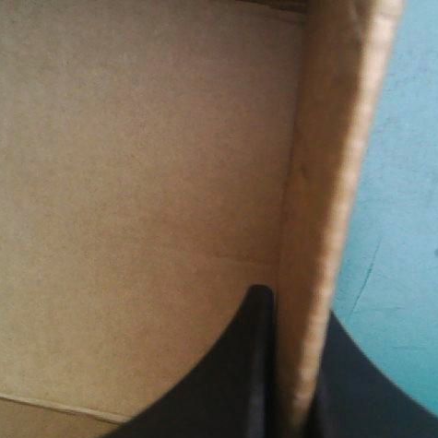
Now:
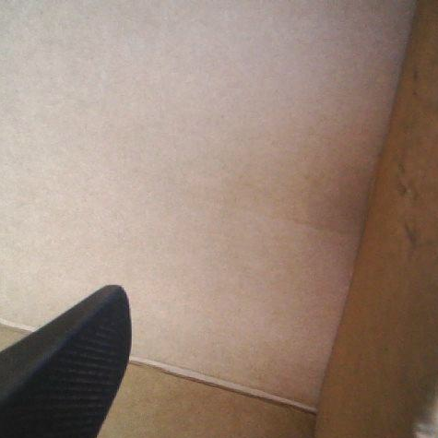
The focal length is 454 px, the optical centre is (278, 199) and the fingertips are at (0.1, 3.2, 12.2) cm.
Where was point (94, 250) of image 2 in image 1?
[14, 298]
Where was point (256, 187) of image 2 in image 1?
[174, 223]
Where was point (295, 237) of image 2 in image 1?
[217, 271]
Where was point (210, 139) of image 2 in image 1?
[122, 179]
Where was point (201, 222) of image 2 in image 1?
[121, 263]
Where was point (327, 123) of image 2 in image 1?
[237, 156]
